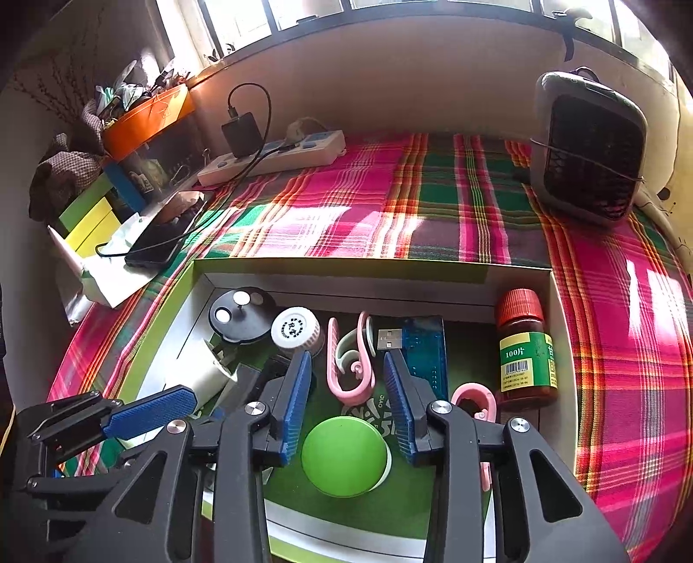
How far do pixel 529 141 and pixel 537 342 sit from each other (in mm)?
364

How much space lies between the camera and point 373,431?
0.092 metres

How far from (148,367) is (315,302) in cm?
13.1

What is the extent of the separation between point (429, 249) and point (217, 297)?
171 millimetres

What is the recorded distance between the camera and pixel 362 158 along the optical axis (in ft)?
1.035

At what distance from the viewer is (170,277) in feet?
0.805

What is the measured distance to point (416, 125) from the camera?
1.140 ft

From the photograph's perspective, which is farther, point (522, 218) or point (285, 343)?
point (522, 218)

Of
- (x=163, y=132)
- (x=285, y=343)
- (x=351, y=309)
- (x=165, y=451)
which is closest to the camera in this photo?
(x=165, y=451)

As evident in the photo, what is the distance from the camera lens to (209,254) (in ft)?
0.801

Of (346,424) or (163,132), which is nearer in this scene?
(346,424)

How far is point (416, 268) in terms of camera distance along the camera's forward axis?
0.138 m

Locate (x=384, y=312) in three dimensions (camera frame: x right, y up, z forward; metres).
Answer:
(0.024, -0.013, 0.159)

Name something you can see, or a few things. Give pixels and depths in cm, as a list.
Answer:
- pink plastic clip [348, 368]: 13.3 cm

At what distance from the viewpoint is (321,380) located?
14.1 cm

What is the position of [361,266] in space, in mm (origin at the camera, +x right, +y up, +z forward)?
(9, 13, 147)

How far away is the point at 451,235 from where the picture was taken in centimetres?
19.2

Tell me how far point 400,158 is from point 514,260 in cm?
20.1
